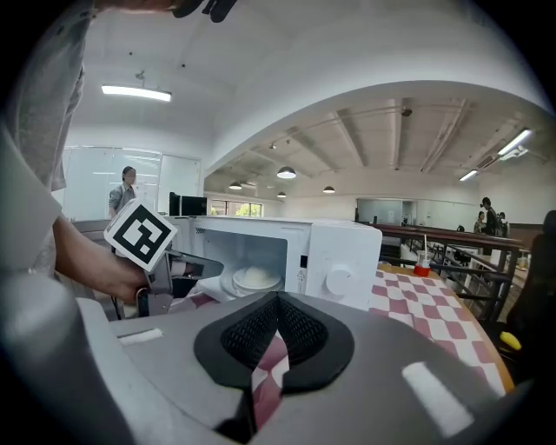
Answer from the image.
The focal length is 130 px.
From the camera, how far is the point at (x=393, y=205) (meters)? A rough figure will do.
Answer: Depth: 4.00 m.
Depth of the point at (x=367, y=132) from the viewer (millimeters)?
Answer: I'd say 2933 mm.
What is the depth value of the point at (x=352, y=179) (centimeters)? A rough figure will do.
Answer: That's 490 cm.
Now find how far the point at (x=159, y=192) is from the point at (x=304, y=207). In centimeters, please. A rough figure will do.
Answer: Roughly 522 cm.
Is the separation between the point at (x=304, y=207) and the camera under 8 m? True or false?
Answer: true
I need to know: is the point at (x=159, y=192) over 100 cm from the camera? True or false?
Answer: true
